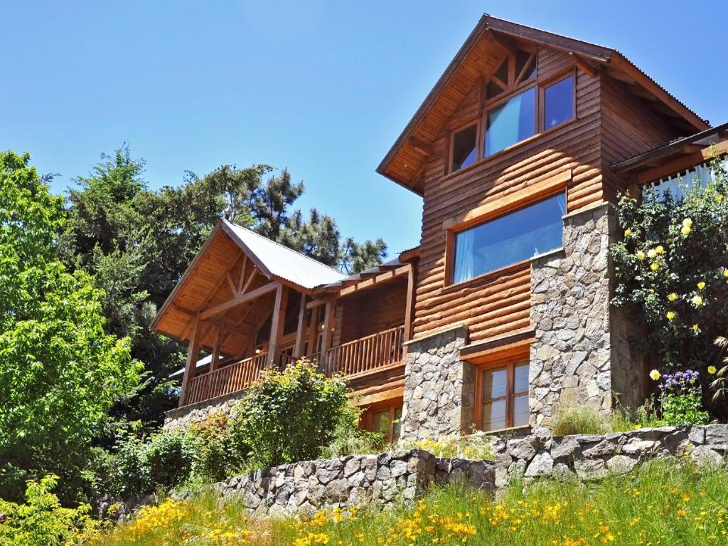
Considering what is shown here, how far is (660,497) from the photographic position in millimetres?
9141

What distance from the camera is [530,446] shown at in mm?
11602

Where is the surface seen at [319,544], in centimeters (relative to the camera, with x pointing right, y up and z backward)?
(-51, -314, -1005)

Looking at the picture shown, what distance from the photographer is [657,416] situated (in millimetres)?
13570

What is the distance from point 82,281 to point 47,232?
1469mm

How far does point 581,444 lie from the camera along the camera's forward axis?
36.7ft

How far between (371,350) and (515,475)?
7749mm

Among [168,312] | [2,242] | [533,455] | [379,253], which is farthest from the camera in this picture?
[379,253]

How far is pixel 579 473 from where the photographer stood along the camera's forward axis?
11.0m

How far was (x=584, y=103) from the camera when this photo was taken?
16.0m

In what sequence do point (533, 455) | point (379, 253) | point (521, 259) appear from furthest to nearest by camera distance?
point (379, 253), point (521, 259), point (533, 455)

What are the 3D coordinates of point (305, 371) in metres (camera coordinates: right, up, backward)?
(-1.03, -1.72, -15.22)

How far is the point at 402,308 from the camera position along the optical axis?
21000 millimetres

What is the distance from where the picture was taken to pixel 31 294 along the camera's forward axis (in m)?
18.4

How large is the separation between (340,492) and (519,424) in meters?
3.69

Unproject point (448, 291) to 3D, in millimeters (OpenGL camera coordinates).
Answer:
(1652, -362, -17047)

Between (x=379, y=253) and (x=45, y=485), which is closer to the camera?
(x=45, y=485)

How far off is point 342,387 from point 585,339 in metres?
4.37

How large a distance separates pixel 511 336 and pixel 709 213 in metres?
3.82

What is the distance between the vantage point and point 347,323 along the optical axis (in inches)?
859

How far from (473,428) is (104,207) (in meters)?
22.5

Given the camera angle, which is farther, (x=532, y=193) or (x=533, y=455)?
(x=532, y=193)
